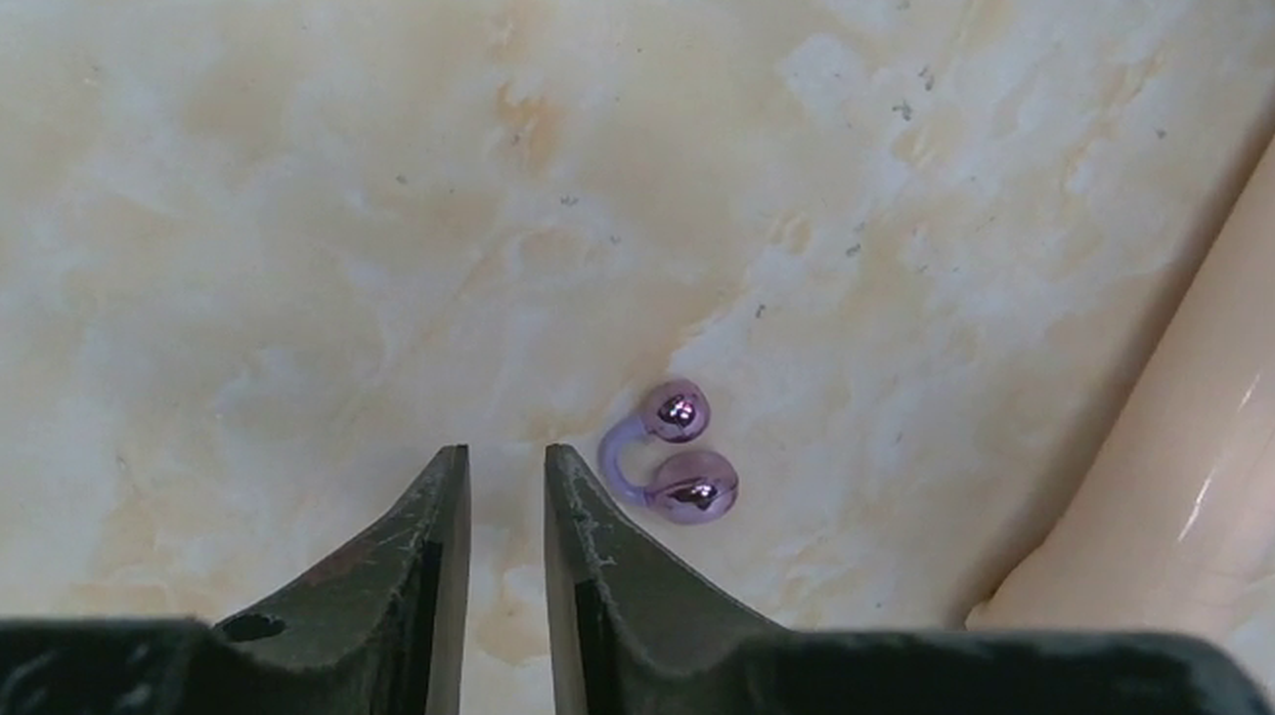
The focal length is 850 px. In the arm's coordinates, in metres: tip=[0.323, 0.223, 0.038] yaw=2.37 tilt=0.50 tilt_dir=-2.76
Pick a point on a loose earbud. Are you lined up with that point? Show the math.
Loose earbud: at (704, 489)
Going straight down, the gripper lands at: (483, 412)
Offset right in the image ~ 0.048 m
Offset up in the image ~ -0.022 m
Image right, in the arm's axes = (cos(yaw), sin(yaw)) = (cos(2.37), sin(2.37)) = (-0.717, 0.697)
Image up, in the arm's axes = (-sin(yaw), cos(yaw)) = (-0.697, -0.717)
Move = offset right * image right + offset up * image up = 0.048 * (-0.717, 0.697) + (-0.022) * (-0.697, -0.717) = (-0.019, 0.049) m
New position = tip + move = (0.323, 0.223) + (-0.019, 0.049) = (0.304, 0.272) m
Length of the move = sqrt((-0.019)**2 + 0.049**2) = 0.053 m
Lined up (within 0.02 m)? 0.053 >= 0.02, so no
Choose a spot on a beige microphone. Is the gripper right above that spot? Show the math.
Beige microphone: at (1205, 448)
Going straight down, the gripper lands at: (483, 412)
Offset right in the image ~ 0.146 m
Offset up in the image ~ -0.007 m
Image right, in the arm's axes = (cos(yaw), sin(yaw)) = (cos(2.37), sin(2.37)) = (-0.717, 0.697)
Image up, in the arm's axes = (-sin(yaw), cos(yaw)) = (-0.697, -0.717)
Move = offset right * image right + offset up * image up = 0.146 * (-0.717, 0.697) + (-0.007) * (-0.697, -0.717) = (-0.100, 0.107) m
New position = tip + move = (0.323, 0.223) + (-0.100, 0.107) = (0.223, 0.330) m
Length of the move = sqrt((-0.100)**2 + 0.107**2) = 0.146 m
Lined up (within 0.02 m)? 0.146 >= 0.02, so no
